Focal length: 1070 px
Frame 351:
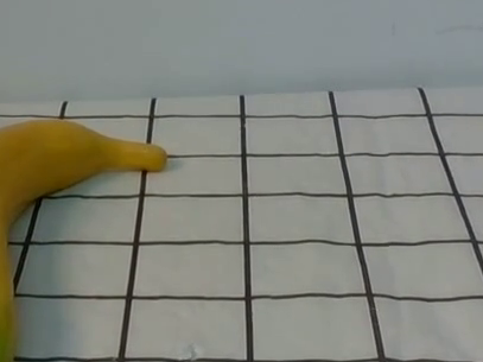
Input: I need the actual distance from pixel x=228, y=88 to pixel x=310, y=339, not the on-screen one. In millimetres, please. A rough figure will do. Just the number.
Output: 215
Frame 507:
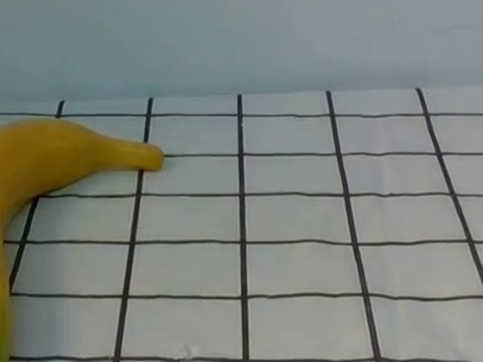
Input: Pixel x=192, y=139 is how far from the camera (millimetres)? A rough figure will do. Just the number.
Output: 551
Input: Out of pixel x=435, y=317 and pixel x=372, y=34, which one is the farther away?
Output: pixel x=372, y=34
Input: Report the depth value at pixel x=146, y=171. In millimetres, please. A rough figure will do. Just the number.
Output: 521
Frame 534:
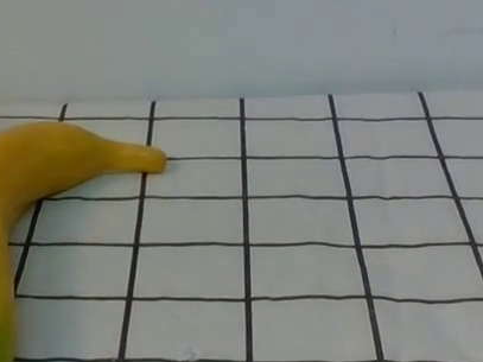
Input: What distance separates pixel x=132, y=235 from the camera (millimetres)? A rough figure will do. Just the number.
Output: 475
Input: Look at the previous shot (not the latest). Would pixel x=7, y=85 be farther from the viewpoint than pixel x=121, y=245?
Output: Yes
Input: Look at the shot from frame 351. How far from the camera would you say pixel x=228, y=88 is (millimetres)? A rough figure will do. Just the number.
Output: 588
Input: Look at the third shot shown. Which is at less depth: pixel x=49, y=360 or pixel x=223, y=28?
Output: pixel x=49, y=360
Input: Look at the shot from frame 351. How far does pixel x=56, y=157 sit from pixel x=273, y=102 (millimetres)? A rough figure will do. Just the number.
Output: 141
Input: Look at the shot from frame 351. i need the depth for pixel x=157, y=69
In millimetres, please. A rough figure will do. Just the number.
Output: 580
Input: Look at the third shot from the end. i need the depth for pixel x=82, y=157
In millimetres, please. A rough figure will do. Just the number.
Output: 507
